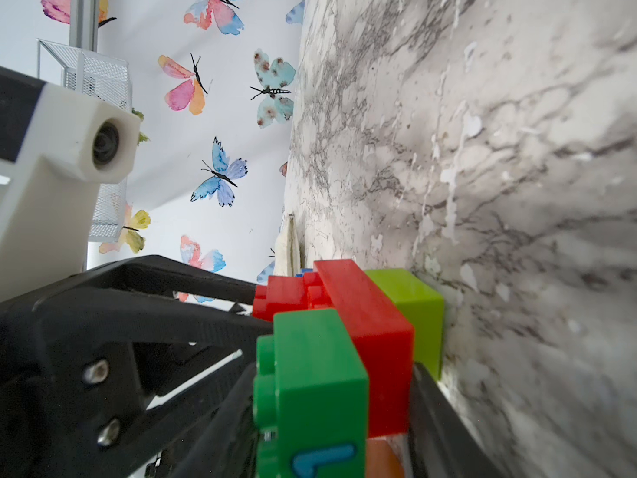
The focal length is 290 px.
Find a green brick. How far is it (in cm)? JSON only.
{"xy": [310, 383], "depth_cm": 6.0}
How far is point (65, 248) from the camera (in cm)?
12.0
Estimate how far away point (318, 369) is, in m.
0.064
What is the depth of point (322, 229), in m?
0.279
